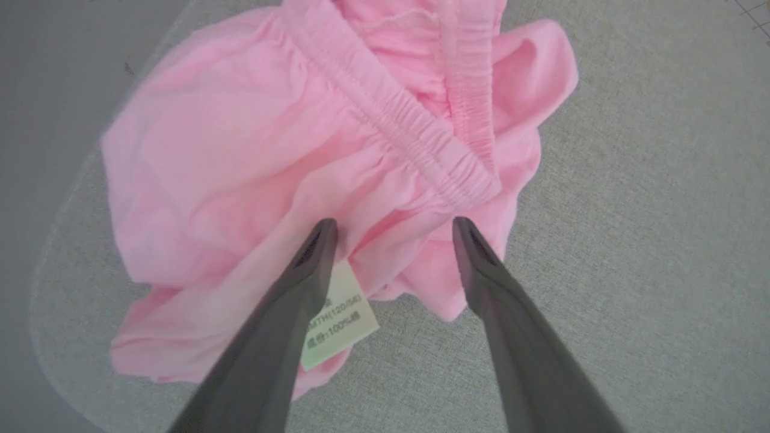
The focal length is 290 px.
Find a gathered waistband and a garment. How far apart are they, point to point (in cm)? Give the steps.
Gathered waistband: pixel (450, 154), depth ≈ 11.6 cm
Garment: pixel (351, 110), depth ≈ 11.7 cm
Offset across the image ≈ 4.3 cm
Depth offset = 11.7 − 11.6 = 0.1 cm
Distance = √(offset across the image² + depth offset²) = √(4.3² + 0.1²) = 4.3 cm
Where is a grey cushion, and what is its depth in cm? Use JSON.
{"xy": [637, 259], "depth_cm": 17.4}
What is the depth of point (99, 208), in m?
0.153
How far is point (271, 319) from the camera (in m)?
0.068
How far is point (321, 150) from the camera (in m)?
0.117
